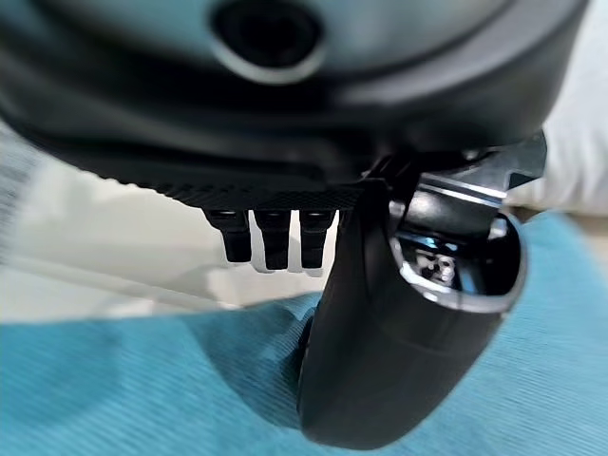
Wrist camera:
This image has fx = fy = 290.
The distance between the camera and the point at (481, 182) comes out to 6.2 cm.
In terms of distance to the camera, between the point at (117, 439) and the point at (328, 123) the larger belongs to the point at (117, 439).
From where the picture was taken, the point at (277, 164) is about 6.0 cm away.
The point at (105, 78) is at a depth of 4.5 cm.
Along the camera's viewing axis, the point at (176, 400) is 12.7 cm out.
The estimated depth of the point at (346, 177) from the camera is 6.7 cm.
